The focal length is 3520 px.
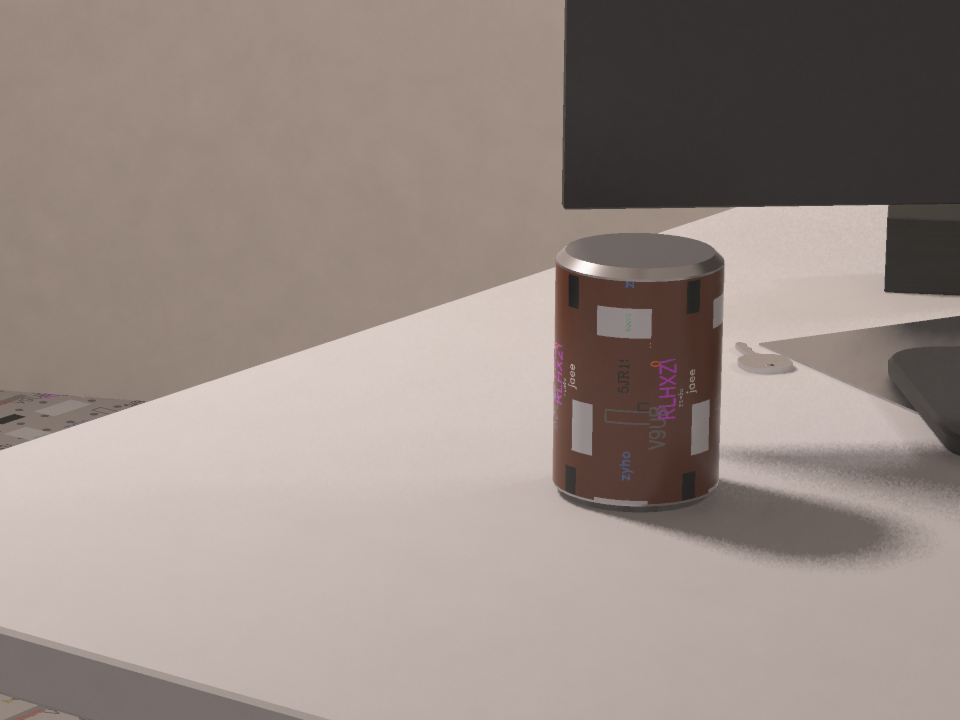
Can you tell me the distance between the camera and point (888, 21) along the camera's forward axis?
1.63 meters

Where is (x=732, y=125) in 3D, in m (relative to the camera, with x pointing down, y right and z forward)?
(-0.109, 0.118, 1.636)

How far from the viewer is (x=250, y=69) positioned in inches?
181.31

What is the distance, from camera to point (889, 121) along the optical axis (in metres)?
1.64

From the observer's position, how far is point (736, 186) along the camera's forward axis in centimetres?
164.4

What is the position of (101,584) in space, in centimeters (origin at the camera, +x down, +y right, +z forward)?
(9.2, -15.5, 143.9)

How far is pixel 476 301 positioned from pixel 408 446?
0.27m

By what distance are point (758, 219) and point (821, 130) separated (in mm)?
444

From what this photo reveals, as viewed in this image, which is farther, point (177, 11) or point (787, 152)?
point (177, 11)

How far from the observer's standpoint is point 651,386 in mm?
1519

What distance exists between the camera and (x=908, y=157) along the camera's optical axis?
1.65 meters

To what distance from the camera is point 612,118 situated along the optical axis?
163.0 cm

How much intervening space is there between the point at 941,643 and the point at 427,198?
10.629 feet

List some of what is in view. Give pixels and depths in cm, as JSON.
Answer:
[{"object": "can", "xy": [637, 371], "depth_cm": 151.7}]

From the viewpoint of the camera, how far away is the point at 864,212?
2.10 metres

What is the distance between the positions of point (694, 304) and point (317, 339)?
3179mm

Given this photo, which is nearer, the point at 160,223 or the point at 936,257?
the point at 936,257

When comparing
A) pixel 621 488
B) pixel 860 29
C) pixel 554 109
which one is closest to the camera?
pixel 621 488
